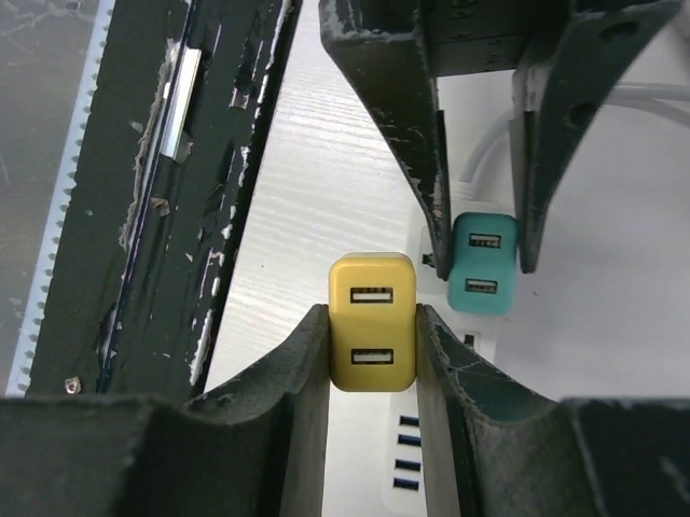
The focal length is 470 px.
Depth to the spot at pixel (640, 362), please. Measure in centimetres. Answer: 23.1 cm.
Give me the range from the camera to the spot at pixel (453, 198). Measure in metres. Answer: 0.257 m.
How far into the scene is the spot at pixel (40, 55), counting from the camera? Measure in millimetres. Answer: 322 mm.
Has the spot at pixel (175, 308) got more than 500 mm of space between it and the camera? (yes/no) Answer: No.
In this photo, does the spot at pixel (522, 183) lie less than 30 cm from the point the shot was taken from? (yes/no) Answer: Yes.
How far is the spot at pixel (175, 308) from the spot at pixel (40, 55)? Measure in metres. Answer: 0.194 m.
